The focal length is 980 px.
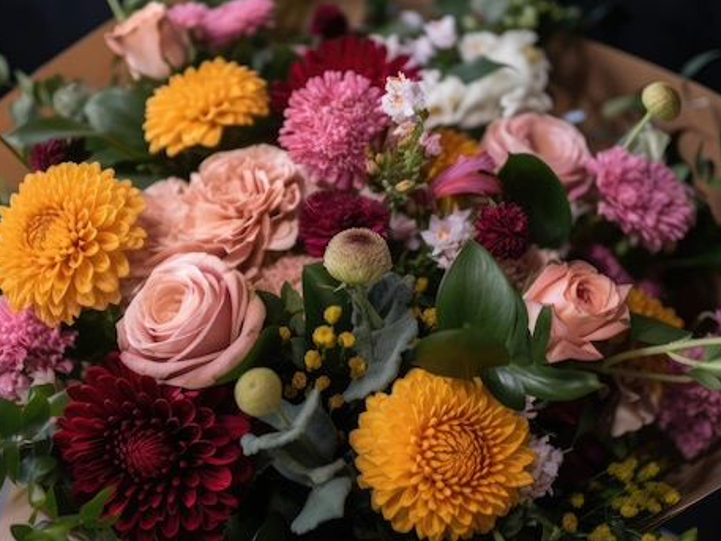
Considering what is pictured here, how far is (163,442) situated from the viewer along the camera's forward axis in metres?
0.52

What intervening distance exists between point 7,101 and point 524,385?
500 millimetres

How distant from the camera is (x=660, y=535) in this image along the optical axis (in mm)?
578

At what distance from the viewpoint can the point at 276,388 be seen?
458 mm

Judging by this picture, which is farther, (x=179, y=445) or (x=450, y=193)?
(x=450, y=193)

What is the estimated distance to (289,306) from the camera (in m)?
0.58

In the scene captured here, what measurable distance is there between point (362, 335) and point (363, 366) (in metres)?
0.02

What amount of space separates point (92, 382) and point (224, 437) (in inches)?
3.2

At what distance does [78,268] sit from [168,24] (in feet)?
0.79

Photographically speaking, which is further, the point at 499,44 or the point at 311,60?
the point at 499,44

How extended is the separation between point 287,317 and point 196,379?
0.07m

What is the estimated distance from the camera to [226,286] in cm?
55

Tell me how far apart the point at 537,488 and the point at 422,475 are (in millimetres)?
82

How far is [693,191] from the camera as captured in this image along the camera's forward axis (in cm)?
77

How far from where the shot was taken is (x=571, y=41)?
2.87ft

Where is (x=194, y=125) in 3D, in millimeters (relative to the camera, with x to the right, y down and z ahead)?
(-111, -97, 653)

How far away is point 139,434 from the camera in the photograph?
0.52 m

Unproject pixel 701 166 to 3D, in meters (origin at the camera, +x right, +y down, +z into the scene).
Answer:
(0.26, -0.08, 0.77)

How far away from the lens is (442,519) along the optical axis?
0.52 metres

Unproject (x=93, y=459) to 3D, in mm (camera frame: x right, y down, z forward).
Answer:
(-143, 102, 522)

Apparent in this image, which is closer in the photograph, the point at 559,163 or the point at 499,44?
the point at 559,163

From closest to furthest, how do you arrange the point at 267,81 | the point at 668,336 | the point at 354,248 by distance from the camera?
the point at 354,248
the point at 668,336
the point at 267,81

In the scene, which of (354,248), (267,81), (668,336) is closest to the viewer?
(354,248)
